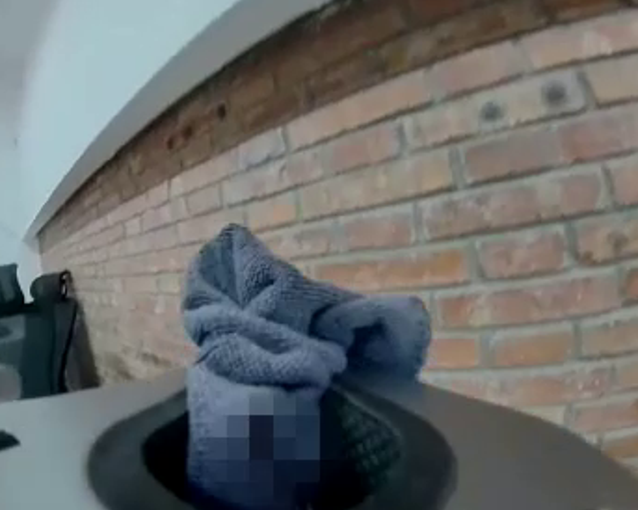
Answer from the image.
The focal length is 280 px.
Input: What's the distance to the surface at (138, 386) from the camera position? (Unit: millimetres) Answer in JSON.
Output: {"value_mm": 72}
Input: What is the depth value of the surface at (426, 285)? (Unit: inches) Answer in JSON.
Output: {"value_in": 15.2}
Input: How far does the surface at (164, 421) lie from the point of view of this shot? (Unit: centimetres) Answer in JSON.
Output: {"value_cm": 6.1}
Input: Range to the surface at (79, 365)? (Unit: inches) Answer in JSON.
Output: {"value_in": 53.7}
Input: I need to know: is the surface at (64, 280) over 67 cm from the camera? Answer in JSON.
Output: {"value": true}
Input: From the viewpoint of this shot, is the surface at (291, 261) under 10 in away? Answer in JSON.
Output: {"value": false}
